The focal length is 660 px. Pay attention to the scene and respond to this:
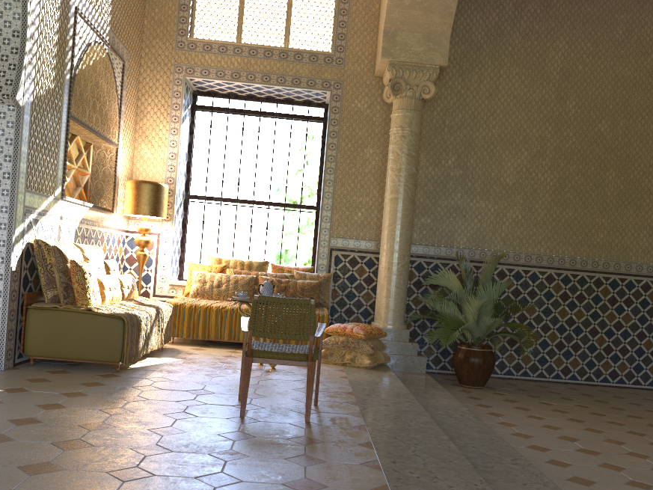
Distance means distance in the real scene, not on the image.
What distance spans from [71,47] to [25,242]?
115 inches

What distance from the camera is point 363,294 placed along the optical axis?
42.6ft

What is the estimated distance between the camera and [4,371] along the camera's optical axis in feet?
25.6

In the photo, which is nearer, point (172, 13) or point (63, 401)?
point (63, 401)

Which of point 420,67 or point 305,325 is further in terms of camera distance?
point 420,67

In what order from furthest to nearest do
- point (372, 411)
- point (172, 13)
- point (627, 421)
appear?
point (172, 13) → point (627, 421) → point (372, 411)

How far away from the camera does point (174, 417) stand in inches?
243

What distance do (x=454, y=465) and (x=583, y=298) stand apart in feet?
29.0

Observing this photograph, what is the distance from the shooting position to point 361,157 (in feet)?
42.9

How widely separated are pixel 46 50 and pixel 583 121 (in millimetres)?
9810

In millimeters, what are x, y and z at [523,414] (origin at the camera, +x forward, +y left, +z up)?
(9523, -2888, -2490)

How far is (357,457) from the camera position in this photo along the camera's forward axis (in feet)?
17.4

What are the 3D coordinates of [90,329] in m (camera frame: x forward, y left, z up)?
(8.22, 2.92, -1.05)

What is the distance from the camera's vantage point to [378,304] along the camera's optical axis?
1218 cm

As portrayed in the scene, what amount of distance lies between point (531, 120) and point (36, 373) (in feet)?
33.0

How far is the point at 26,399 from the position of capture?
6.48 metres

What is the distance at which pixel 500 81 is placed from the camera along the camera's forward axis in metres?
13.2

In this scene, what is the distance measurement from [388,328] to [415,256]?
176 centimetres

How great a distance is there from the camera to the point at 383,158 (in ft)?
42.9

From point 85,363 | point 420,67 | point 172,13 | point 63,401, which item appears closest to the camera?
point 63,401

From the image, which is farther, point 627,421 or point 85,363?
point 627,421

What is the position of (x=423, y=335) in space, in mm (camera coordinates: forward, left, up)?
(12986, -1926, -1792)

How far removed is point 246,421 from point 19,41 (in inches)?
204
